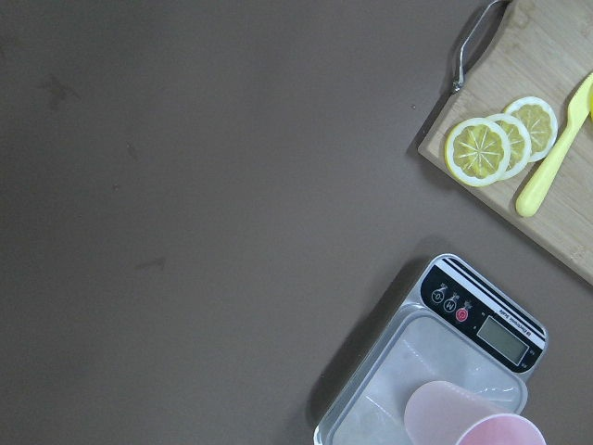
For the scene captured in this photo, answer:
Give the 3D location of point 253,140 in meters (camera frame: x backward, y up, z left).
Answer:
(-0.355, 0.070, 0.036)

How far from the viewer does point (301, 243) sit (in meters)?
0.37

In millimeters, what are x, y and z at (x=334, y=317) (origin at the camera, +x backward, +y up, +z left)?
(-379, -81, -33)

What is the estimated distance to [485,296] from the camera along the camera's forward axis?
38.4 cm

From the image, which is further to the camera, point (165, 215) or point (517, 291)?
point (517, 291)

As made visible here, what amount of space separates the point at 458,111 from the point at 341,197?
125 millimetres

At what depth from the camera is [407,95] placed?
0.38 m

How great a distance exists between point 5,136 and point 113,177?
81 millimetres

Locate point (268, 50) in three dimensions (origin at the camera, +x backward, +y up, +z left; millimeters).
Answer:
(-354, 143, 24)

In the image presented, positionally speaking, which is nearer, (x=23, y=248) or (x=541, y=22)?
(x=23, y=248)

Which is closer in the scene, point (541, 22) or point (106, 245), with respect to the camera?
point (106, 245)

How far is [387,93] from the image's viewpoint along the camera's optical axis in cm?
37.6

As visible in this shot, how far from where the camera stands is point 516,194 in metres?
0.39

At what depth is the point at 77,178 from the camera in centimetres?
33.1

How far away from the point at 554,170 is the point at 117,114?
0.38 m

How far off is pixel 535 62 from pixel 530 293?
0.21 meters

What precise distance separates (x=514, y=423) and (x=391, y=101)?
26.7cm

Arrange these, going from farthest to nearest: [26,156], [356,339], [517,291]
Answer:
[517,291] > [356,339] > [26,156]

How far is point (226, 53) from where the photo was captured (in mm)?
347

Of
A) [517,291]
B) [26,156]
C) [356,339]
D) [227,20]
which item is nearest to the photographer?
[26,156]

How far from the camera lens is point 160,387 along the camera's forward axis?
35.2 cm

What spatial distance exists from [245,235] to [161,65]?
150 millimetres

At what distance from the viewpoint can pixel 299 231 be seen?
14.48 inches
